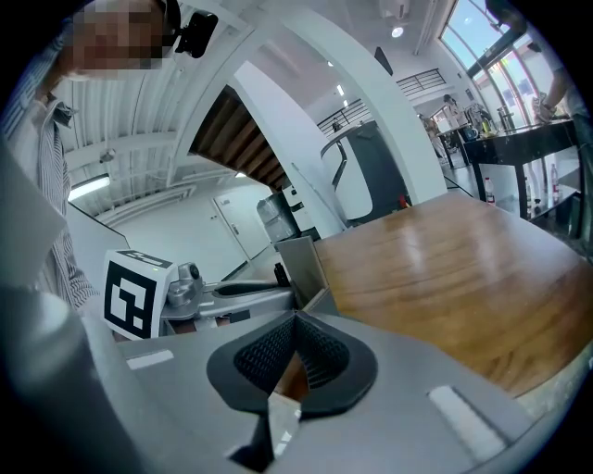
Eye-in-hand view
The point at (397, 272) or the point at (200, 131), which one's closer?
point at (397, 272)
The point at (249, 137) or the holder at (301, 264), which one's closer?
holder at (301, 264)
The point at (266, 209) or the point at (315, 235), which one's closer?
point at (315, 235)
